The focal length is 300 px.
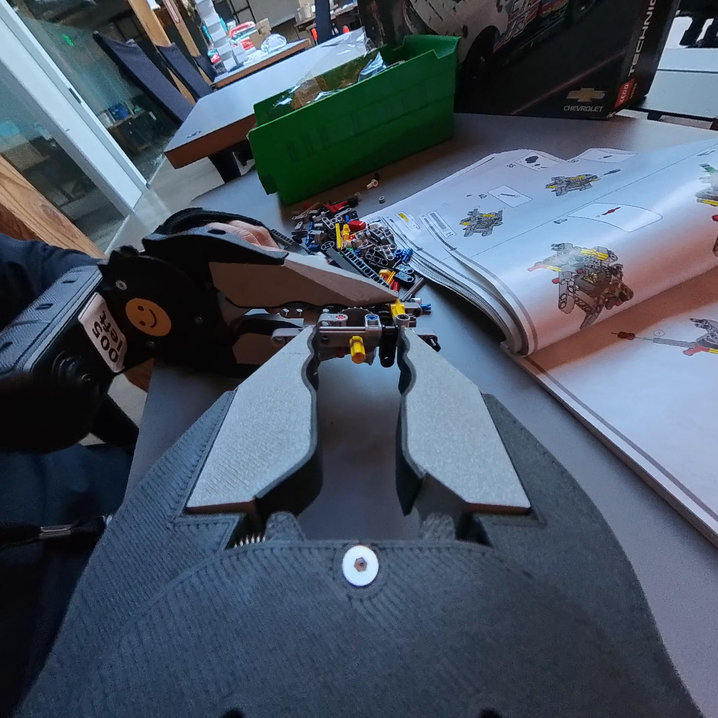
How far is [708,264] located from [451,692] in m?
0.24

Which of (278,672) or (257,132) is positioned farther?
(257,132)

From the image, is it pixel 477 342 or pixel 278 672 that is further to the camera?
pixel 477 342

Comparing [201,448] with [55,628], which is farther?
[55,628]

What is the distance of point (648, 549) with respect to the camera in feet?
0.41

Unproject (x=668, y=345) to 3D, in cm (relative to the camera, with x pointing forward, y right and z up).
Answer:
(16.6, 17.0, 0.8)

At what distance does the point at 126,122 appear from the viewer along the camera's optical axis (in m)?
4.32

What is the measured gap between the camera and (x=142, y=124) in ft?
14.90

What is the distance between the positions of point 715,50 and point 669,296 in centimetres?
46.8

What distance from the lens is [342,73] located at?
50.3 centimetres

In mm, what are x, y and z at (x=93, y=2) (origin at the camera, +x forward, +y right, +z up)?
(4338, -3826, 5140)

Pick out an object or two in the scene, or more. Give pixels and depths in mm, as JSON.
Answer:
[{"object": "grey brick assembly", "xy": [357, 334], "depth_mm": 149}]

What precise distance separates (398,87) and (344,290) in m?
0.38

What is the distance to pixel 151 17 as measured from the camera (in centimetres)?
333.8

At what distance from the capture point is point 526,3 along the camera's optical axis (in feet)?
1.14

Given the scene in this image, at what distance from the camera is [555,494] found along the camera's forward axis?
0.07m

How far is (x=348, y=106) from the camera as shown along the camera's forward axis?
1.245 ft

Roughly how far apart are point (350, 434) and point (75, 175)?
17.447 ft
